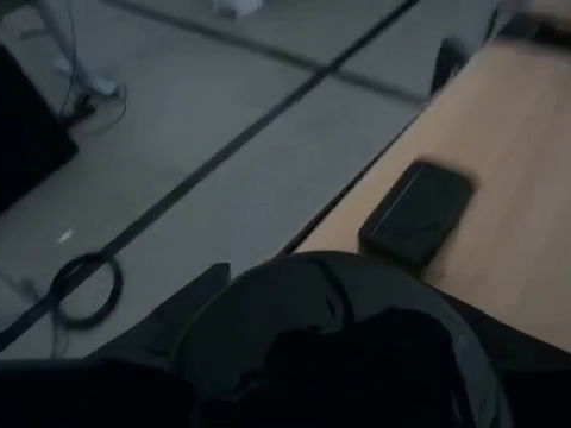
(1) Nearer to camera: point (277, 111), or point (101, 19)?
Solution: Point (277, 111).
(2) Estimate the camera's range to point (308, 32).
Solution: 2.34 meters.
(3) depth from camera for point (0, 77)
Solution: 1.49 meters.
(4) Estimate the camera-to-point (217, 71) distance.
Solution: 2.20 meters.
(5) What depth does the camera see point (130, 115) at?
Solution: 2.04 meters.
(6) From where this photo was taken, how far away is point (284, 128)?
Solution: 1.81 meters.
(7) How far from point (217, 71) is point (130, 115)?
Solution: 0.55 meters.
